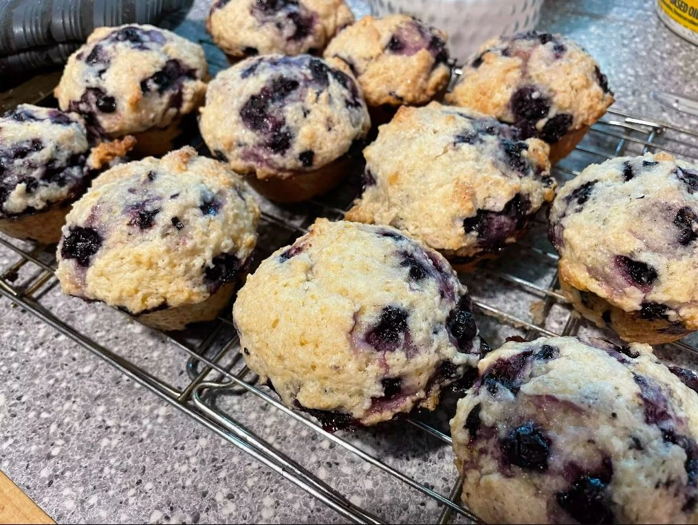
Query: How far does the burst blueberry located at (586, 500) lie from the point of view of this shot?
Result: roughly 0.212 m
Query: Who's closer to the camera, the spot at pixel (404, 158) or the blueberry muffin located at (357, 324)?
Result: the blueberry muffin located at (357, 324)
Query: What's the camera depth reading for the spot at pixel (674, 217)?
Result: roughly 0.259 m
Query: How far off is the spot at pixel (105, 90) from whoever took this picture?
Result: roughly 0.326 m
